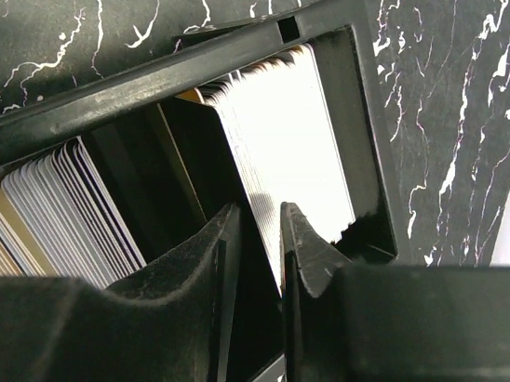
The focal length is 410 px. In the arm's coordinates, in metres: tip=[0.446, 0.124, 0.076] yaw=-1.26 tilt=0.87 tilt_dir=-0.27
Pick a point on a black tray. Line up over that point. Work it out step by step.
Black tray: pixel (164, 75)
Spot straight below the gripper: (257, 210)
Error right in the picture ≈ -0.038 m
Error up in the picture ≈ 0.048 m
Picture right, in the arm's axes = (cos(yaw), sin(yaw)) = (cos(-1.26), sin(-1.26)) = (0.306, -0.952)
Picture up, in the arm's axes = (-sin(yaw), cos(yaw)) = (0.952, 0.306)
Move = error right * picture right + error up * picture up = -0.038 * (0.306, -0.952) + 0.048 * (0.952, 0.306) = (0.034, 0.051) m
Goal = tip + move = (0.446, 0.124) + (0.034, 0.051) = (0.480, 0.175) m
Length of the move = sqrt(0.034^2 + 0.051^2) = 0.061 m
Lined up already (within 0.02 m)? 0.061 >= 0.02, so no
